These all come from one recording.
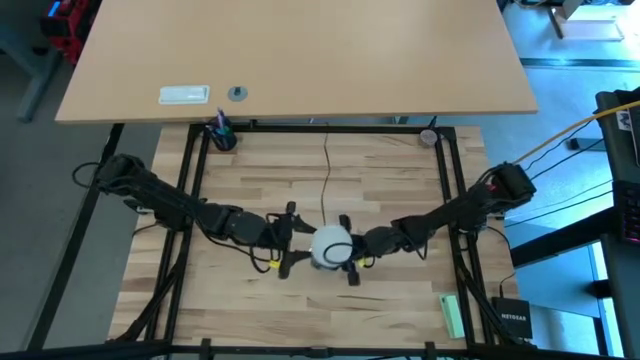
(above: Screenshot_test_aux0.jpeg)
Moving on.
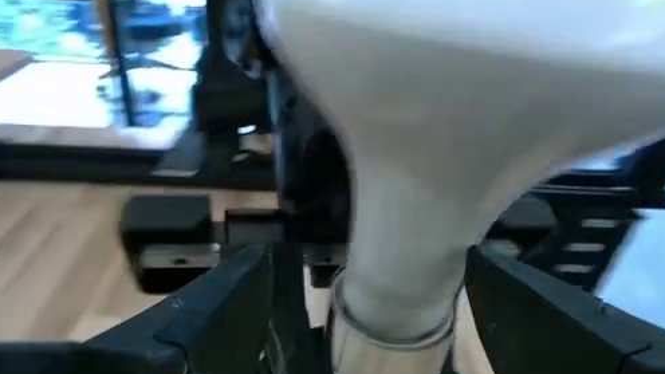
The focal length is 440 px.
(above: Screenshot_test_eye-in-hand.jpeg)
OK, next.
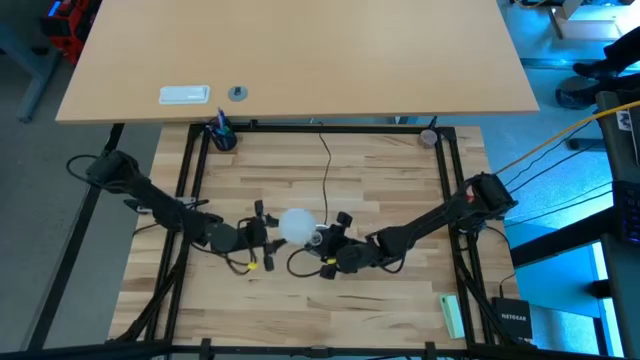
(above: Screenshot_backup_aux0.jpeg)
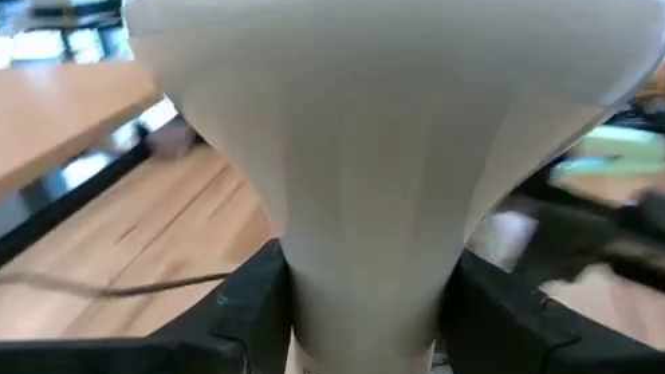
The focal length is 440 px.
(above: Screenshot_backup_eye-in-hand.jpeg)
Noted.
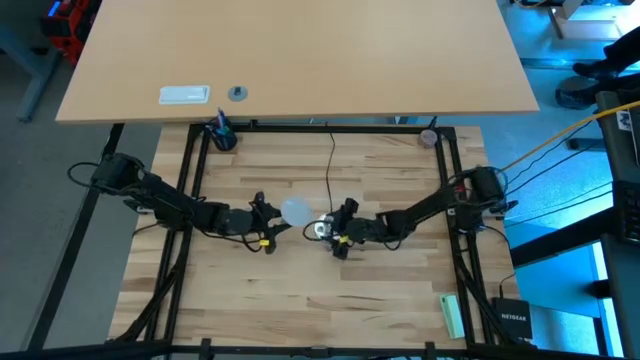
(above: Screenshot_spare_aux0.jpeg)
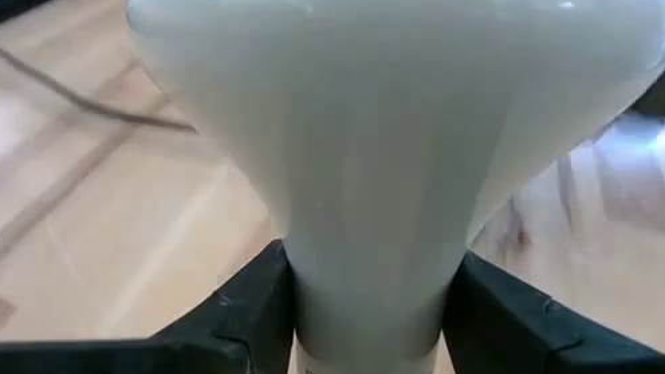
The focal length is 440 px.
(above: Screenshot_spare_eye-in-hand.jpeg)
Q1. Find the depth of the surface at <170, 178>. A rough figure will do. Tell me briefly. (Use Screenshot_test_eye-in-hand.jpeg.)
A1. It's 58 cm away.

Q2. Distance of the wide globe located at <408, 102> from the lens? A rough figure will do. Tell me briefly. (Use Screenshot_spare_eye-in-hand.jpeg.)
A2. The wide globe located at <408, 102> sits about 5 cm away.

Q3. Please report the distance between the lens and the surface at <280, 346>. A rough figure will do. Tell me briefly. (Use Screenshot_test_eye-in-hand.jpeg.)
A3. Its depth is about 15 cm.

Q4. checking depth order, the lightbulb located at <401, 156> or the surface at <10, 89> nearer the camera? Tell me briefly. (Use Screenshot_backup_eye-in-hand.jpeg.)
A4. Should be the lightbulb located at <401, 156>.

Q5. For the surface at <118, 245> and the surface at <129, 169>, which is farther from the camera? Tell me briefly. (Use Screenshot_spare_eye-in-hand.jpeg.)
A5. The surface at <129, 169> lies farther out.

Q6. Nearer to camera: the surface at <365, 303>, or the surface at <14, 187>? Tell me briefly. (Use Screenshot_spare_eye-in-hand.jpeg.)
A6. The surface at <365, 303> is in front.

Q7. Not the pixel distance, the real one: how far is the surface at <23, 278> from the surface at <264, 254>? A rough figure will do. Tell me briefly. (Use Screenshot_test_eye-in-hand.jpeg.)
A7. approx 45 cm

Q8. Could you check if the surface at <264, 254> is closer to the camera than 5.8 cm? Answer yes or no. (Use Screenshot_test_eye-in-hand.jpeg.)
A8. no

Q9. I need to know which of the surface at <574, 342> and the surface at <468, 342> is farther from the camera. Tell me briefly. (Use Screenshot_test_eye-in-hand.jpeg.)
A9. The surface at <468, 342> is more distant.

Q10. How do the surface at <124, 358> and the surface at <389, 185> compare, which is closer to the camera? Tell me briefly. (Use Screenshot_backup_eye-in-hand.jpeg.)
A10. Closer: the surface at <124, 358>

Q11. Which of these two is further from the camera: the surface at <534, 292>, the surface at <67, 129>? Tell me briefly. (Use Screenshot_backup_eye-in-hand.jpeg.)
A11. The surface at <67, 129>, it's more distant.

